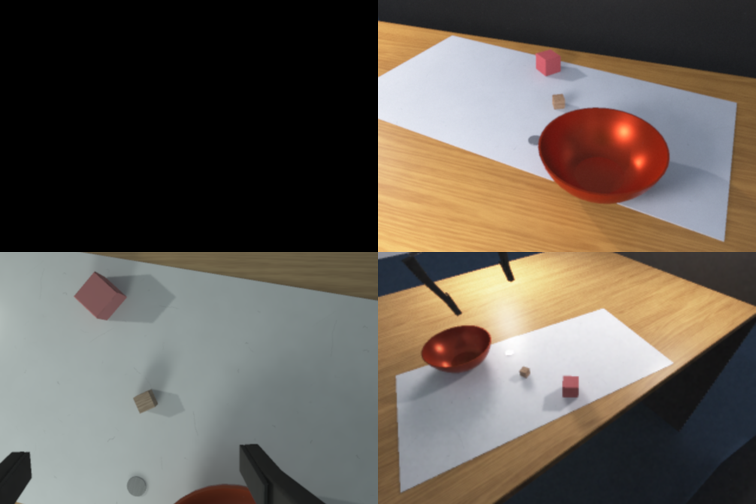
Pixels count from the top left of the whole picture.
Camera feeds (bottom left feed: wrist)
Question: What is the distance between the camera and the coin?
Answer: 16.1 inches.

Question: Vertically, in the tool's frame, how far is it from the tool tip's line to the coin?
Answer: Down 5.8 inches.

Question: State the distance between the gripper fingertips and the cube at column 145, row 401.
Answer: 8.8 inches.

